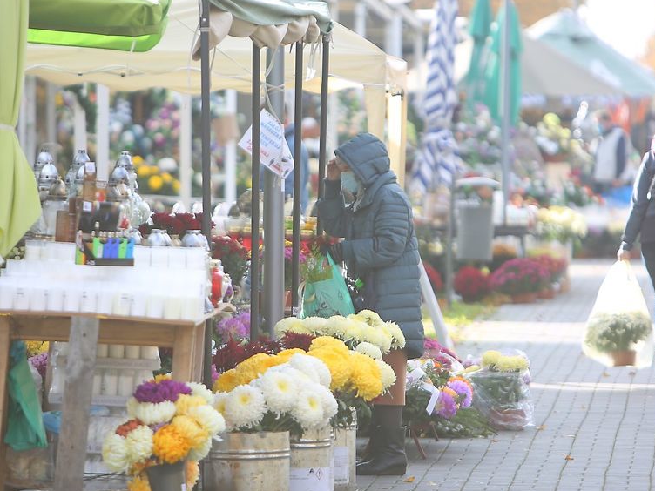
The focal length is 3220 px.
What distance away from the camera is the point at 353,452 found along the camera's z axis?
51.1 feet

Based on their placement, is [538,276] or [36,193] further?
[538,276]

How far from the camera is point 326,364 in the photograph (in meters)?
14.8

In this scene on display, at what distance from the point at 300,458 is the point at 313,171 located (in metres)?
26.5

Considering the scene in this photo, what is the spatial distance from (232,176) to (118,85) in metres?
14.1

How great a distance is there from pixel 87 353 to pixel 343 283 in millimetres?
5607

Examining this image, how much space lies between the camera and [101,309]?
1211 centimetres

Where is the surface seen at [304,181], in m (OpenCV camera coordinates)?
(-0.22, -0.60, 30.17)

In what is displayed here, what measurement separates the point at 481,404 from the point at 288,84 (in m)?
2.30

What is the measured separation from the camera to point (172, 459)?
1211 centimetres

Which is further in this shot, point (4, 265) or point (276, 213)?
point (276, 213)

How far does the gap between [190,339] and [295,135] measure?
555 centimetres

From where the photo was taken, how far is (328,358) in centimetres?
1487

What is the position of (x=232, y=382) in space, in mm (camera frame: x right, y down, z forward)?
(-423, 608, 14280)

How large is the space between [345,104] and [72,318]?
124 feet

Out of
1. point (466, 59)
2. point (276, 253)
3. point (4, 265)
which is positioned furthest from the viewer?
point (466, 59)

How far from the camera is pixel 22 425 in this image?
12886mm

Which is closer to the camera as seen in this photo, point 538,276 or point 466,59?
point 538,276

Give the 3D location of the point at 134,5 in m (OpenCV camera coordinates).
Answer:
(-1.15, -1.43, 19.25)

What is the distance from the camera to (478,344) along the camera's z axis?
27.8m

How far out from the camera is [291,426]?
13.7 metres

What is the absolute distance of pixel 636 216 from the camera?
73.6ft

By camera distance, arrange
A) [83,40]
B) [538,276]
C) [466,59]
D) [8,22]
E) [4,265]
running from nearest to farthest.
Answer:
[8,22]
[4,265]
[83,40]
[538,276]
[466,59]
